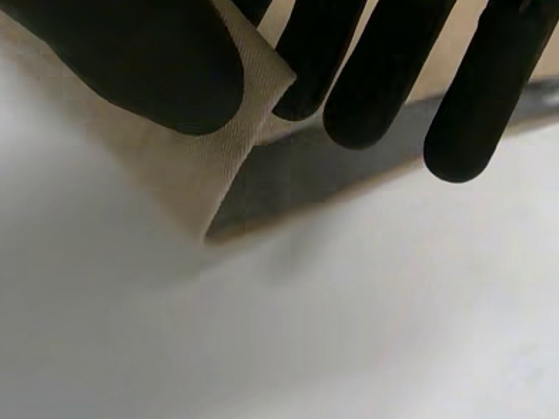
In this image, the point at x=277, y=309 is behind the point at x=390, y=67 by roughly eight centimetres.
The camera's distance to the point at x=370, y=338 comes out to twenty-two centimetres.
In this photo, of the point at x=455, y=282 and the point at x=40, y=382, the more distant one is the point at x=455, y=282.
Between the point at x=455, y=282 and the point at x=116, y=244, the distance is fourteen centimetres.
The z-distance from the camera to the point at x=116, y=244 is eighteen centimetres.
